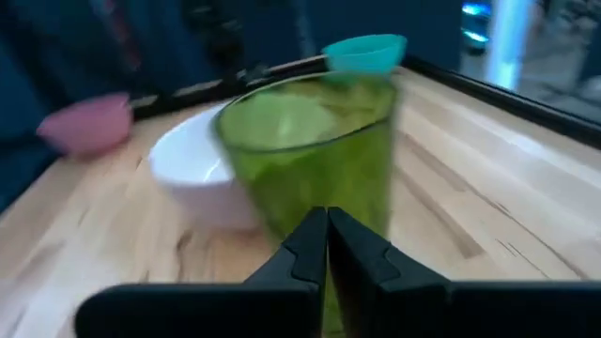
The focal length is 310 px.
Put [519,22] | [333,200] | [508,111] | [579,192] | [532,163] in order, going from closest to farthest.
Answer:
[333,200] < [579,192] < [532,163] < [508,111] < [519,22]

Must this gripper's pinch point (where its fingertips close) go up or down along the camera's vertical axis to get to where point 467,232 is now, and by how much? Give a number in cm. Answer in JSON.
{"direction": "down", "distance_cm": 3.5}

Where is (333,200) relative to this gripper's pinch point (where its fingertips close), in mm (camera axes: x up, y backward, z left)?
(6, -18, -3)

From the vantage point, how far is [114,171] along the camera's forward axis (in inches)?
19.20

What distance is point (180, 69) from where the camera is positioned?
154.7 centimetres

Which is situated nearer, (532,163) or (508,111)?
(532,163)

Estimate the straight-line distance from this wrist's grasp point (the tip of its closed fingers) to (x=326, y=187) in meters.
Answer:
0.02

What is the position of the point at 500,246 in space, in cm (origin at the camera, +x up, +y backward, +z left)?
(-6.1, -24.2, -16.0)

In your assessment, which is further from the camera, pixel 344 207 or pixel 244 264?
pixel 244 264

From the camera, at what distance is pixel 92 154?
22.25 inches

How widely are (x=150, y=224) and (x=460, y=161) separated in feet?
1.18

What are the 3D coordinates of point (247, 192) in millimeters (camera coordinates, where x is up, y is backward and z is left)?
(-10, -139, 24)

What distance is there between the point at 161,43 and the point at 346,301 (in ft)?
5.55

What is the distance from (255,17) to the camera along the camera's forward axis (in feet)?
4.90

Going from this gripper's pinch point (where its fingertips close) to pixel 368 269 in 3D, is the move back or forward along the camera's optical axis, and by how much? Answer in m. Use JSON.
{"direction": "back", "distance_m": 0.045}

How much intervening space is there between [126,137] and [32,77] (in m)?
0.23

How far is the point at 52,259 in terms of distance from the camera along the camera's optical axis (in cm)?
33.2

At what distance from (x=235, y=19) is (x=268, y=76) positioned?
14.1 cm

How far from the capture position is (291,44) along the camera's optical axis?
1.57 meters

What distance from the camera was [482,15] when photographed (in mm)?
2130

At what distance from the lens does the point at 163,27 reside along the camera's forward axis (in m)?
1.45

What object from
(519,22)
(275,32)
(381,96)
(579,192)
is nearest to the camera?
(381,96)

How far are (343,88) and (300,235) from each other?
11.8 cm

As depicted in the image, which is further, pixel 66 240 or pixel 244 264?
pixel 66 240

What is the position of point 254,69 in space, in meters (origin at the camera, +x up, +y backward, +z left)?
(0.239, -0.723, 0.109)

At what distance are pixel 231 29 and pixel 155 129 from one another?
0.840ft

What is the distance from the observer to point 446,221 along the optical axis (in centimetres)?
27.5
